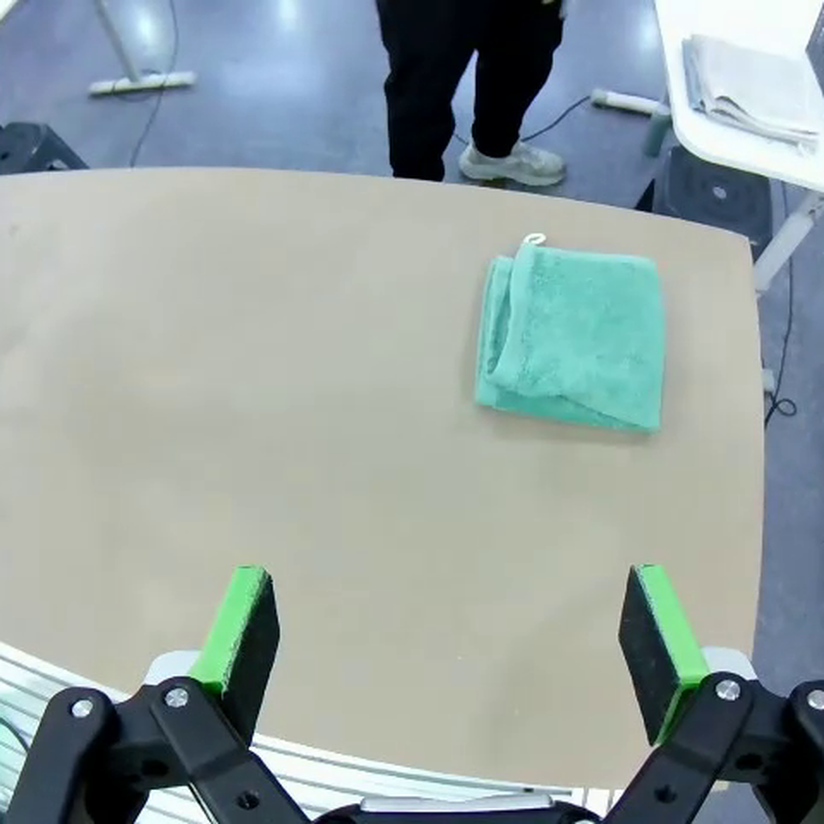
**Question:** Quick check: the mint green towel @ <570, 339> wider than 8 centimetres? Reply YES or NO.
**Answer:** YES

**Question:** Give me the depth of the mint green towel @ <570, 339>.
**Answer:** 566 millimetres

